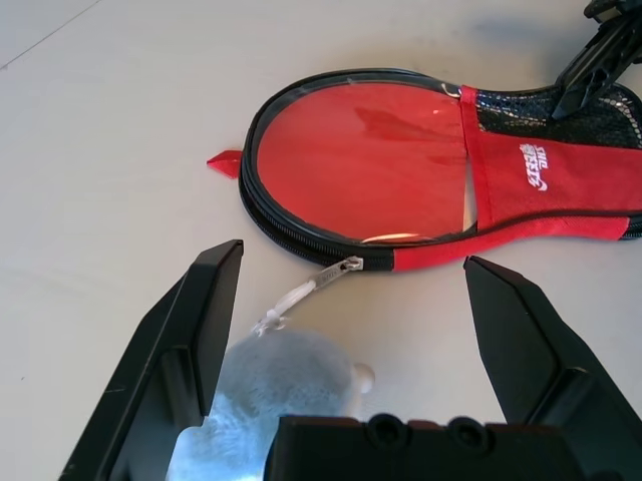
Measured from the camera, the point at column 552, row 361 is 8 centimetres away.
The 3D distance between the point at column 417, row 427 and the point at column 137, row 295 comes to 21 centimetres.
The distance between the lens and the point at column 125, row 426 is 6 centimetres.
The point at column 201, row 56 has a depth from the camera of 36 centimetres.
From the lens, the point at column 417, row 427 is about 6 centimetres away.
The photo places the point at column 137, row 295 at a depth of 24 centimetres.
The scene depth at the point at column 324, row 69 is 35 centimetres.
